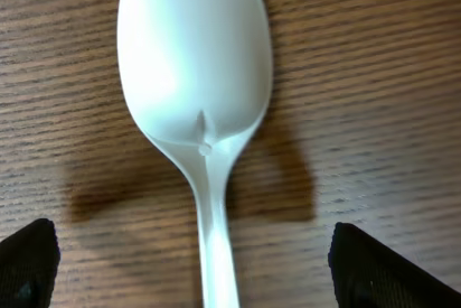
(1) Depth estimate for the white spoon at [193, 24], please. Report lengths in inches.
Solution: It's about 3.2 inches away.
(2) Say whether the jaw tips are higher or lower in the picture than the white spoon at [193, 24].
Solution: The jaw tips are lower in the picture.
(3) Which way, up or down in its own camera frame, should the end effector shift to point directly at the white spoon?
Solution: Shift up.
